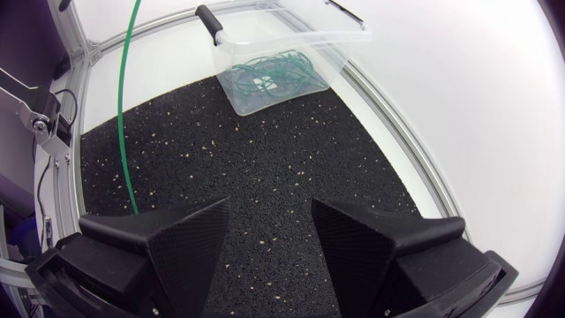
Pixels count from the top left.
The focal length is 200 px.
Query: Tell me how far into the scene the spot at pixel <398, 76> sits, measured from the camera. Report lengths in cm. Leave out the unit.
Result: 39.7
Query: depth of the spot at pixel <282, 80>
Report lengths in cm. Leave out the unit.
Result: 33.5
Query: How far back from the lens is the spot at pixel <408, 178>? Report lengths in cm. Leave out the unit.
Result: 38.2
Query: Could you check which is nearer to the camera, the spot at pixel <114, 62> or the spot at pixel <412, 41>?
Result: spot at pixel <412, 41>
